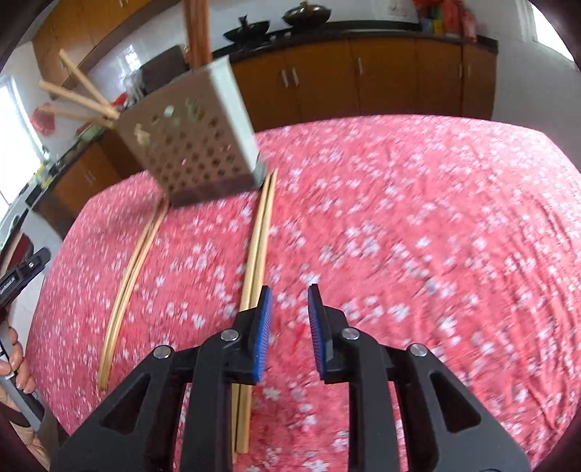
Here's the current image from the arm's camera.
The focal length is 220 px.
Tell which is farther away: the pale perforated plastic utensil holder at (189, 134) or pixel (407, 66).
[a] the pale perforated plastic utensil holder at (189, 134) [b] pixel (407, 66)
b
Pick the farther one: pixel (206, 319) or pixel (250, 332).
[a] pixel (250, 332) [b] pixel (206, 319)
b
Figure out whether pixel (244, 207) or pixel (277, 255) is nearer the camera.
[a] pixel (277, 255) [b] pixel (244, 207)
a
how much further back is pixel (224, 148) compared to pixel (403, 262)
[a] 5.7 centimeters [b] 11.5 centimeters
a
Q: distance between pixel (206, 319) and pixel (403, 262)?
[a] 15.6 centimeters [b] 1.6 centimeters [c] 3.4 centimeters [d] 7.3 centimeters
a
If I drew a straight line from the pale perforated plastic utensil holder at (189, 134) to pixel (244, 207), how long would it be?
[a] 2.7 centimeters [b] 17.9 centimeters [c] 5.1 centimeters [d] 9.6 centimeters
d
